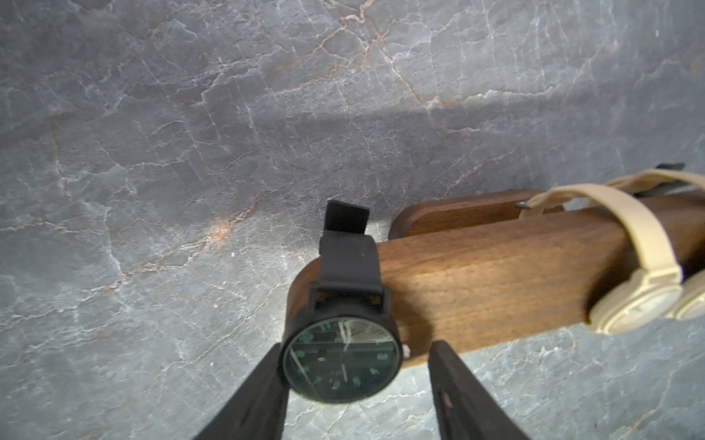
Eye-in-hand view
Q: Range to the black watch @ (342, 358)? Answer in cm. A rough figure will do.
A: ~8cm
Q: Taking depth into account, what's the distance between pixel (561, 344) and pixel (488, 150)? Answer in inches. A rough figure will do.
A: ~7in
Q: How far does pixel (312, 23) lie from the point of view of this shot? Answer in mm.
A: ~148mm
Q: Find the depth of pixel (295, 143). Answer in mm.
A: ~156mm
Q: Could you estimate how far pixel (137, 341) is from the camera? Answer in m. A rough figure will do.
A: ~0.16m
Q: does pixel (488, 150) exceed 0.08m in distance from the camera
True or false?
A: true
